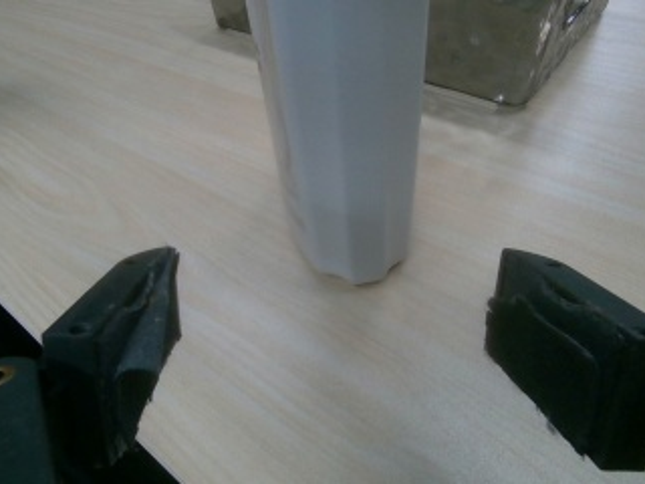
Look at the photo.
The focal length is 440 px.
> Let me know the depth of the surface at column 426, row 113. In inches, please.
10.3 inches
> Distance of the surface at column 597, row 89 from the lens (inches)?
10.3 inches
> camera to the surface at column 361, row 73 distance pls
In inches, please.
4.6 inches
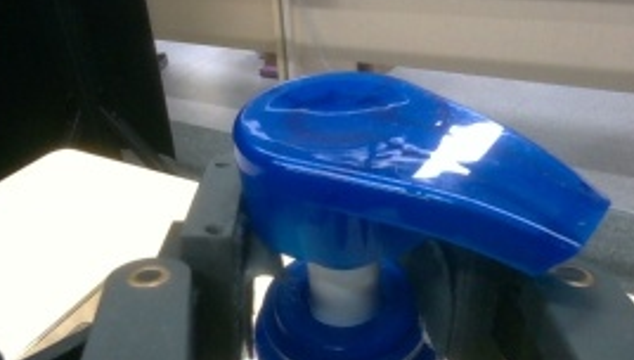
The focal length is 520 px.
> Let me know the depth of the surface at column 583, row 46. In inches, please.
49.9 inches
> Distance of the surface at column 509, row 29 from the lens (inches)?
51.7 inches
> camera to the surface at column 625, row 166 distance pls
In inches, please.
61.0 inches
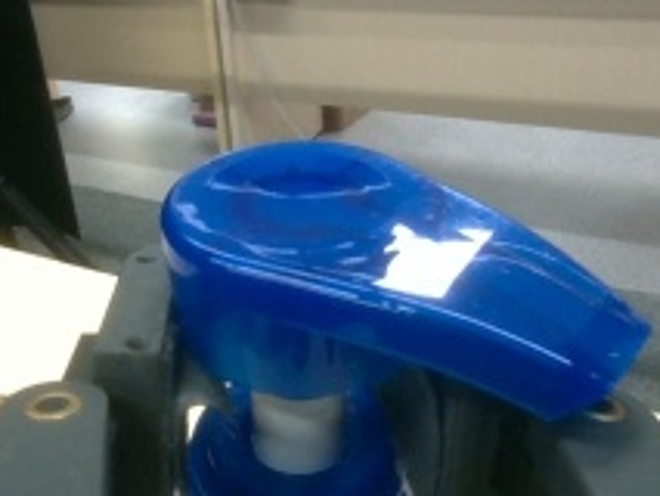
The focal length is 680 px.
> Let me know the depth of the surface at column 639, row 209. In inches, please.
67.7 inches
> Distance of the surface at column 122, row 311 from the lens (inches)?
3.1 inches
> camera to the surface at column 103, row 150 distance pls
In inches, please.
84.7 inches
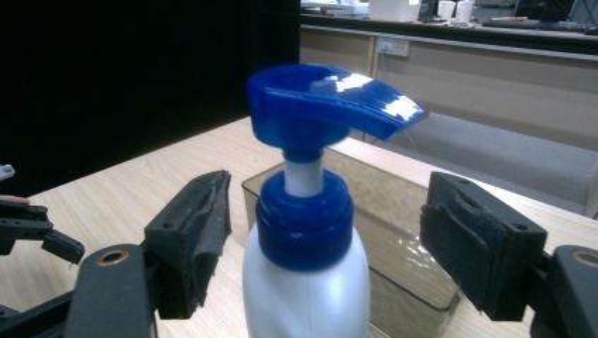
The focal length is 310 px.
> Let me know the depth of the surface at column 538, row 85. In inches, please.
48.1 inches
> Distance of the surface at column 499, row 75 from the lens (inches)?
50.8 inches
> camera to the surface at column 88, row 151 distance pls
In inches, please.
47.2 inches
